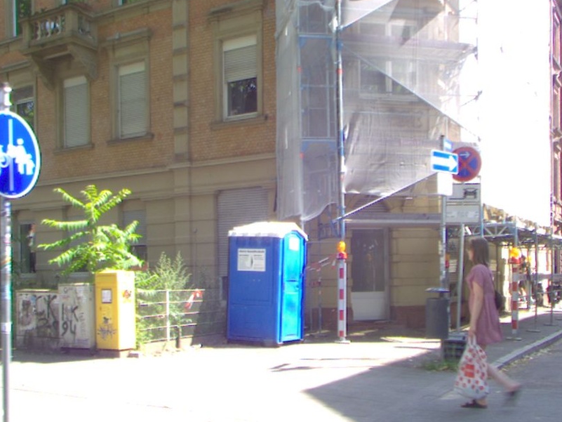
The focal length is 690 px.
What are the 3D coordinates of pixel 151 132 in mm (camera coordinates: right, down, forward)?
(-3569, -2063, 19005)

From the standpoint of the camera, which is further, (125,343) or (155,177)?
(155,177)

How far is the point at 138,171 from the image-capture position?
19.0 meters

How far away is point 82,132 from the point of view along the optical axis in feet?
67.5

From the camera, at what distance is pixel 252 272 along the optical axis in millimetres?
12924

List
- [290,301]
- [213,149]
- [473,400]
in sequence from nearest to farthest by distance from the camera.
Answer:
[473,400] → [290,301] → [213,149]

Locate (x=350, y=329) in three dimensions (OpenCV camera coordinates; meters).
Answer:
(1.64, 2.70, 16.26)

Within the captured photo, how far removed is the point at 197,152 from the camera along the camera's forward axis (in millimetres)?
18085

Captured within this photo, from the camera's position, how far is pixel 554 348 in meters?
15.5

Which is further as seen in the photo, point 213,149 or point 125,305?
point 213,149

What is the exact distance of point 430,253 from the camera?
17.2 m

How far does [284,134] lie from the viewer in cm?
1540

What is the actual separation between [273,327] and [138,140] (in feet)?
28.1

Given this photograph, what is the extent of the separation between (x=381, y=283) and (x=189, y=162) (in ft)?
18.9

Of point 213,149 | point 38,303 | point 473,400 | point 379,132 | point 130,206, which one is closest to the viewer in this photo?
point 473,400

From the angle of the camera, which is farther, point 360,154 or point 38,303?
point 360,154

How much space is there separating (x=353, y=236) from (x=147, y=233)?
588 centimetres

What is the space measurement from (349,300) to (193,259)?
4.25 m

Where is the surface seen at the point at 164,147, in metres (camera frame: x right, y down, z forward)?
(-3.18, -1.64, 18.80)

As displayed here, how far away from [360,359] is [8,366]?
5.52 meters

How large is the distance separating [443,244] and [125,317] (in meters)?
9.39

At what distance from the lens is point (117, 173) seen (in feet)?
63.6

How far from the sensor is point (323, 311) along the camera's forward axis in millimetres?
16308
